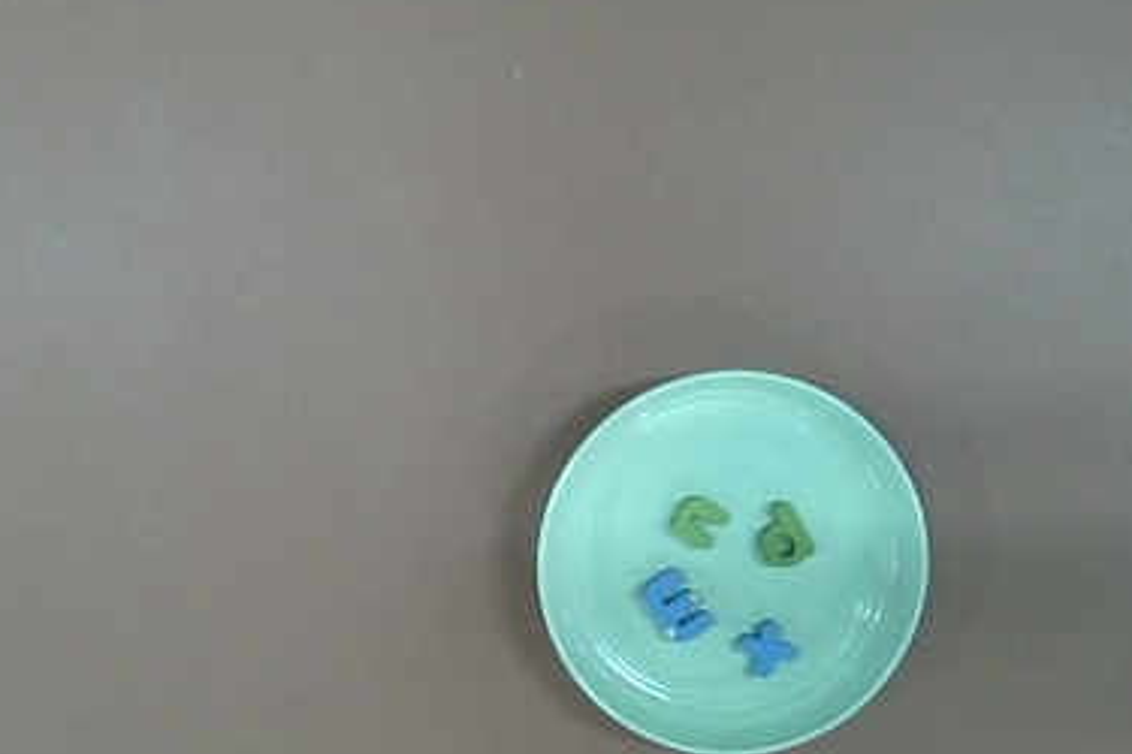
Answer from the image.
need width of the green plate 19.9 cm.
Kindly provide the distance between the blue cross located at [771, 652] and the green plate located at [738, 441]. 11.2 cm.
What's the range from the camera to the green plate? 61.3 cm.
